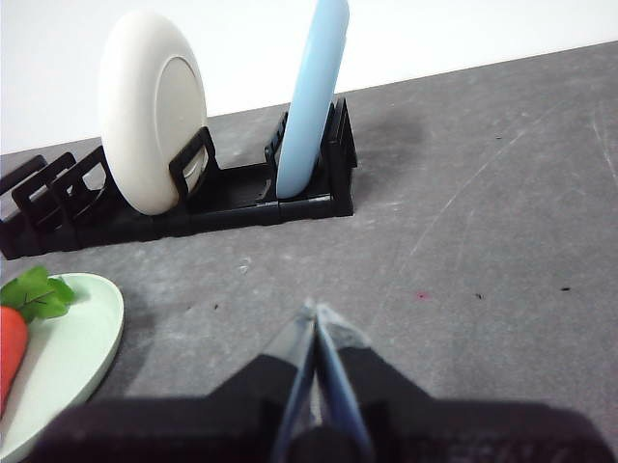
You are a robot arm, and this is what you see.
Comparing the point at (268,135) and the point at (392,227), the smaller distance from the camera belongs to the point at (392,227).
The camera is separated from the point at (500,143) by 46.2 cm.
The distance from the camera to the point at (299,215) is 42.5 cm.
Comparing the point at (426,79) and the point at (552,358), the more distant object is the point at (426,79).
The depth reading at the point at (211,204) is 47.3 cm.
